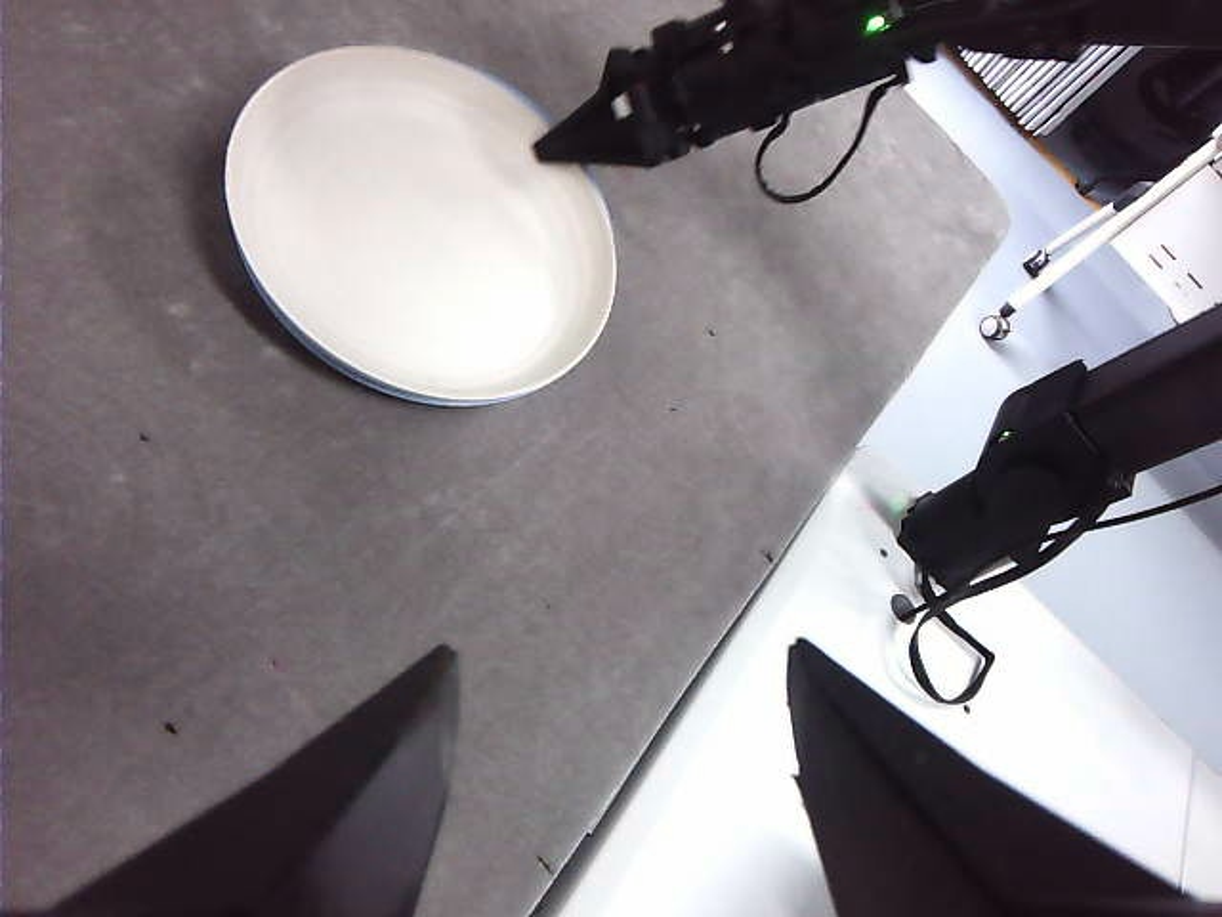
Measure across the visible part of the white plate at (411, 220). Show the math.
Actual size ≈ 21.8 cm
Opposite edges: (297, 61), (537, 390)
Size in pixels = √((537 − 297)² + (390 − 61)²) = 407 px
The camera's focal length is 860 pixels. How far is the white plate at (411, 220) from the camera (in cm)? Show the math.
Distance from the camera = focal length × actual size ÷ size in pixels = 860 × 21.8 ÷ 407 = 46.1 cm
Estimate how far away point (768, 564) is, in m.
0.519
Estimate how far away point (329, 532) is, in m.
0.390
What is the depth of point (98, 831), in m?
0.299
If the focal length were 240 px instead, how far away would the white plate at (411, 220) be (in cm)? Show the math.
Distance from the camera = focal length × actual size ÷ size in pixels = 240 × 21.8 ÷ 407 = 12.9 cm
